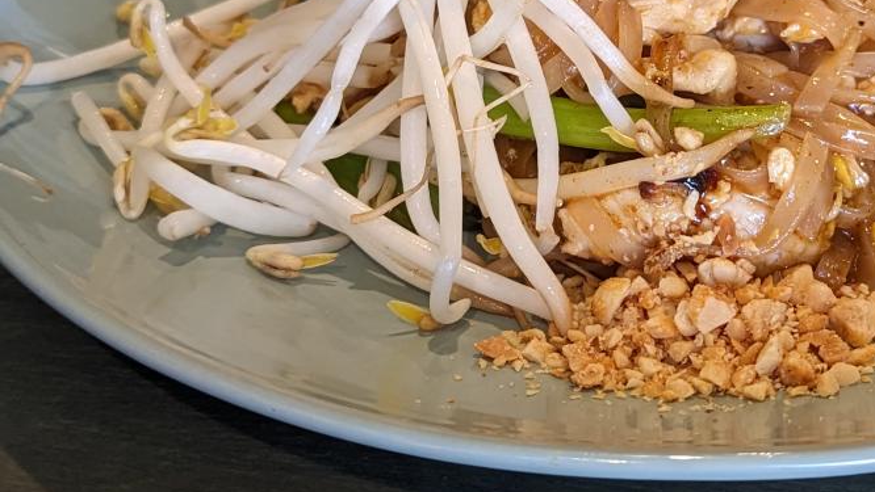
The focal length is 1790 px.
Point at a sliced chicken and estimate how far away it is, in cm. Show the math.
Position in the image: (677, 226)
Edges: (560, 219), (829, 228)
Size in the image = √((829 - 560)² + (228 - 219)²) = 269 px
True size ≈ 5.0 cm
Distance from the camera = focal length · true size / size in the image = 1790 · 5.0 / 269 = 33.3 cm
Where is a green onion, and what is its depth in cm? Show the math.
Position in the image: (603, 142)
Edges: (493, 117), (788, 117)
Size in the image = 788 - 493 = 295 px
True size ≈ 5.6 cm
Distance from the camera = focal length · true size / size in the image = 1790 · 5.6 / 295 = 34.0 cm
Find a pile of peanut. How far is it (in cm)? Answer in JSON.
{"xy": [723, 332], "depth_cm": 31.7}
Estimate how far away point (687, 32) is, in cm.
34.7
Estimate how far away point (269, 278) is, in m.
0.33
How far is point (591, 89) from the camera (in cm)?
33.8
